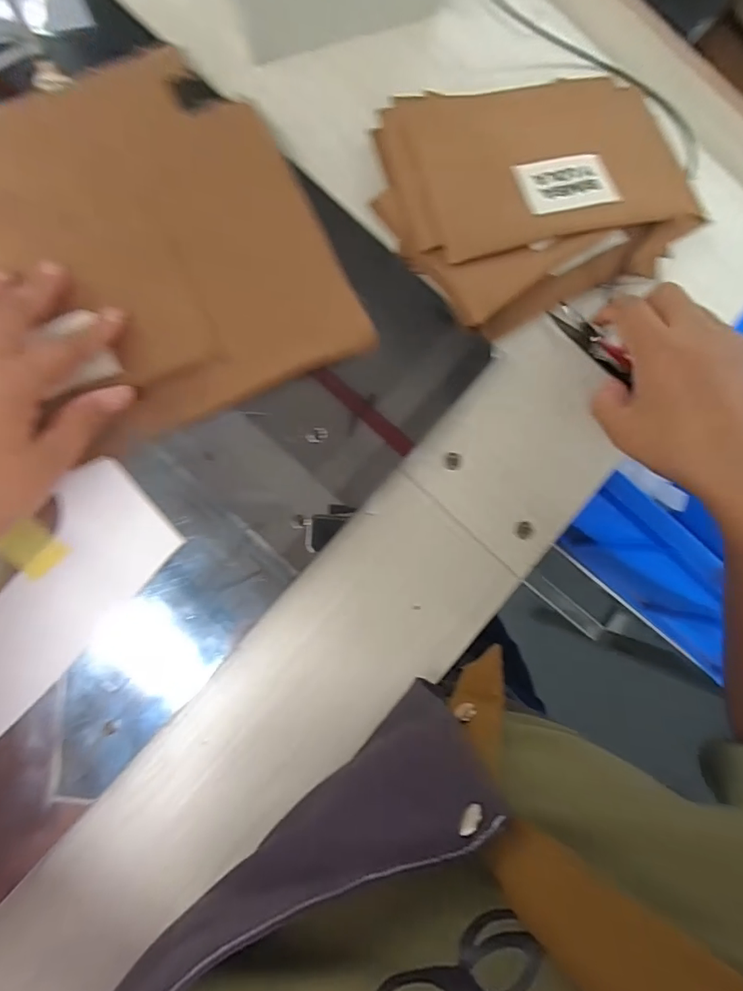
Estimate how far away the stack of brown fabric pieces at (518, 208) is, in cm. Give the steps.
Edge pixels: (372, 208), (703, 208)
Real size ≈ 22.6 cm
Size in pixels = 703 - 372 = 331 px
Focal length ≈ 490 px
Depth = focal length * real size / size in pixels = 490 * 22.6 / 331 = 33.5 cm
